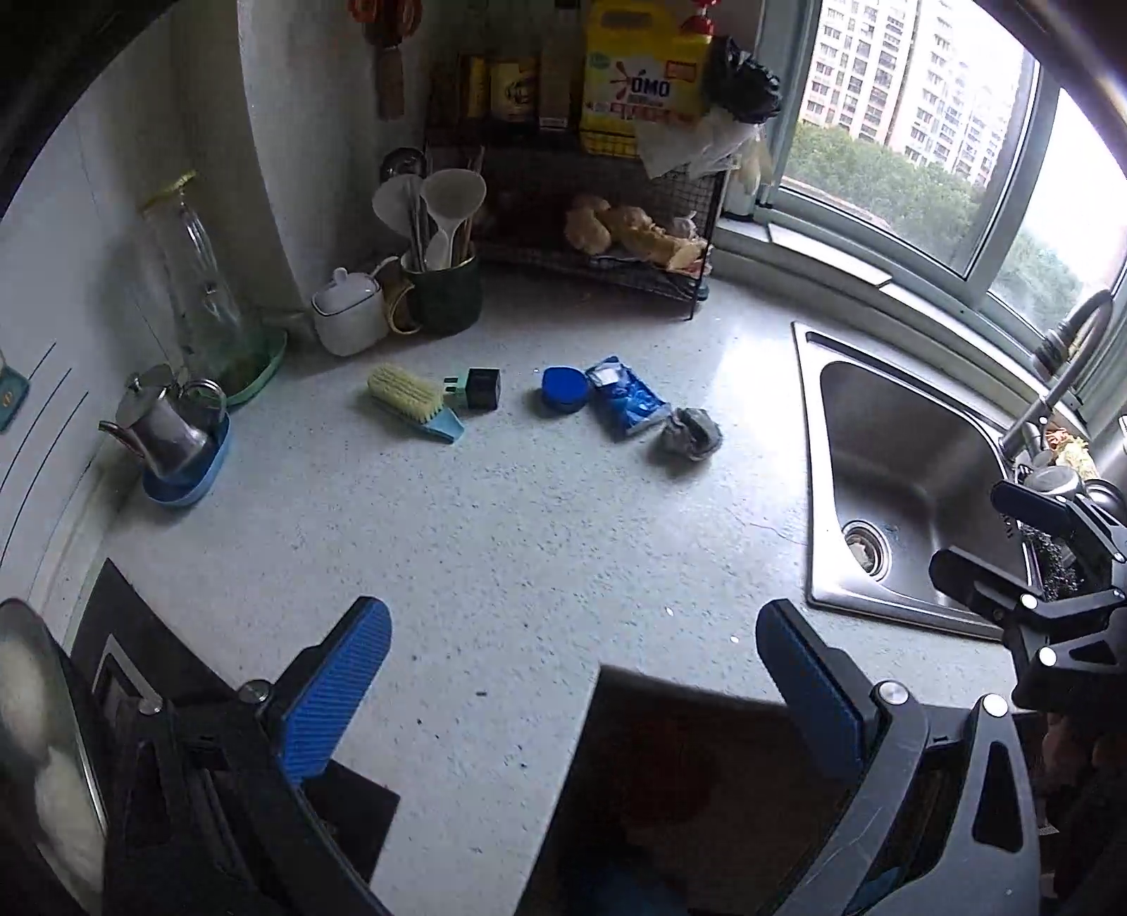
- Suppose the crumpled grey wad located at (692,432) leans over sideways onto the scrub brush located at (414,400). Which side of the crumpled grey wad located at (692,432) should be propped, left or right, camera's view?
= left
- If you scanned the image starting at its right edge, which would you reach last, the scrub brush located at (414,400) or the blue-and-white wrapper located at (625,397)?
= the scrub brush
